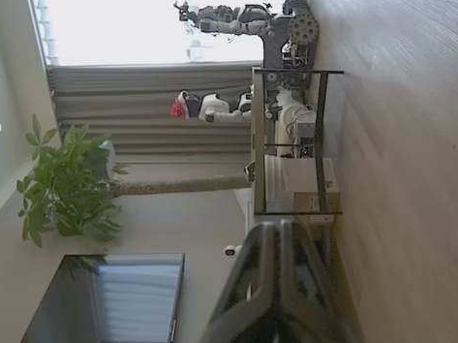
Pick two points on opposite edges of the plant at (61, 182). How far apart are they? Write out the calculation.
Actual size ≈ 75.2 cm
Opposite edges: (20, 180), (117, 185)
Apparent size = √((117 − 20)² + (185 − 180)²) = 97 px
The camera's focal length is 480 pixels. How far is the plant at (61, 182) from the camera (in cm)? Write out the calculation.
Distance from the camera = focal length × actual size / apparent size = 480 × 75.2 / 97 = 372.1 cm
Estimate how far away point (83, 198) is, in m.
3.712
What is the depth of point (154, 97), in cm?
392.8
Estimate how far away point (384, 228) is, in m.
1.700
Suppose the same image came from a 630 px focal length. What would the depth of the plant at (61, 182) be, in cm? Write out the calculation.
Distance from the camera = focal length × actual size / apparent size = 630 × 75.2 / 97 = 488.4 cm
